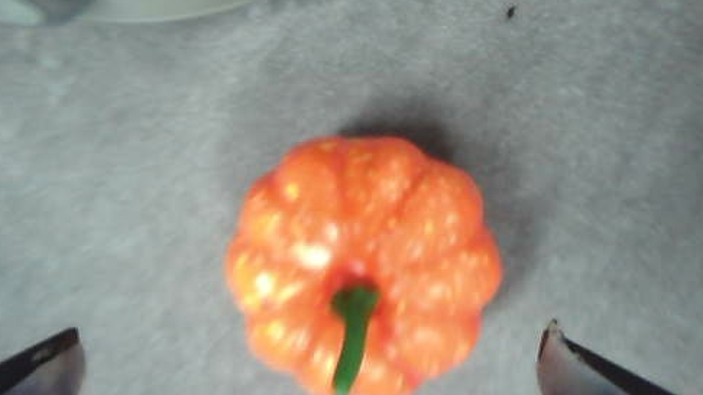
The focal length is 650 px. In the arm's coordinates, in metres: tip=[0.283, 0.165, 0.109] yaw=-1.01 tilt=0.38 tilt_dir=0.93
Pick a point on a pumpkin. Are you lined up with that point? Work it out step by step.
Pumpkin: pixel (363, 271)
Spot straight below the gripper: (336, 312)
Gap right in the image ~ 0.008 m
Gap up in the image ~ 0.011 m
Image right, in the arm's axes = (cos(yaw), sin(yaw)) = (cos(-1.01), sin(-1.01)) = (0.532, -0.847)
Image up, in the arm's axes = (-sin(yaw), cos(yaw)) = (0.847, 0.532)
Move = gap right * image right + gap up * image up = 0.008 * (0.532, -0.847) + 0.011 * (0.847, 0.532) = (0.014, -0.001) m
Goal = tip + move = (0.283, 0.165) + (0.014, -0.001) = (0.297, 0.164) m
Distance to move = sqrt(0.014**2 + (-0.001)**2) = 0.014 m
Lined up (within 0.02 m)? 0.014 < 0.02, so yes
